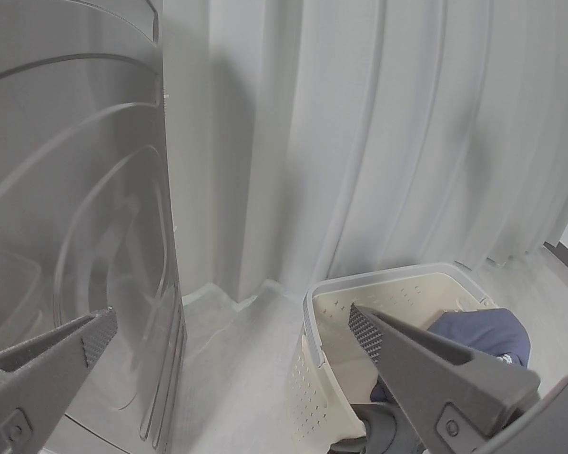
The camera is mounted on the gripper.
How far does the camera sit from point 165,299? It's about 37.7 cm away.
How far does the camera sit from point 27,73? It's about 6.1 cm away.
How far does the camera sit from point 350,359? It's about 65.9 cm away.
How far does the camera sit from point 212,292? It's about 80.7 cm away.
